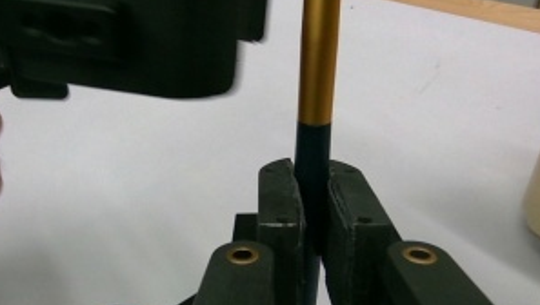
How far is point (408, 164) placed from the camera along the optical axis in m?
0.264

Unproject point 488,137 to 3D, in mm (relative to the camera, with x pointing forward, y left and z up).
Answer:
(270, -150, 10)

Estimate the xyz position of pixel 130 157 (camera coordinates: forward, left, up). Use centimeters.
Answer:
(31.9, 11.3, -0.4)

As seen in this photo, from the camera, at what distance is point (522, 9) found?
437 millimetres

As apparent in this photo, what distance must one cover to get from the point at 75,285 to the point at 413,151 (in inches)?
9.17

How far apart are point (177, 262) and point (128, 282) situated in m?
0.030

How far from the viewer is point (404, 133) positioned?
0.288 m

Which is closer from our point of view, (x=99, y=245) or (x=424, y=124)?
(x=99, y=245)

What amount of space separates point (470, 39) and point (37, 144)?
0.411 m

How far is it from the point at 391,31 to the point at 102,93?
30.5 cm

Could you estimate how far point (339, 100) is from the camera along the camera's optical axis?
332 millimetres

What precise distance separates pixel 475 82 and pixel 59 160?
34.9 centimetres

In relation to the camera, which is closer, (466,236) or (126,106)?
(466,236)

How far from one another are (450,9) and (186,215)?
0.395 m

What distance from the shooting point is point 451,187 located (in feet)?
0.796

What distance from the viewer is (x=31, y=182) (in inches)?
12.30

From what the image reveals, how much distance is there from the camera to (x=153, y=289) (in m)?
0.220

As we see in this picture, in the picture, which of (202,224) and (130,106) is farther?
(130,106)

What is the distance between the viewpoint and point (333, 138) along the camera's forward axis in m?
0.296

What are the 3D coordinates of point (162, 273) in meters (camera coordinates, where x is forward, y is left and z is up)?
(0.228, 0.063, -0.071)

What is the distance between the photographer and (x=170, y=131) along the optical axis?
0.338 m

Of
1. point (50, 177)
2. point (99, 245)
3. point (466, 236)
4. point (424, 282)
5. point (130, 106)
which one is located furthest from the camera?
point (130, 106)

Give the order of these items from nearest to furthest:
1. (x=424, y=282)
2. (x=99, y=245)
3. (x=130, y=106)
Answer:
(x=424, y=282)
(x=99, y=245)
(x=130, y=106)
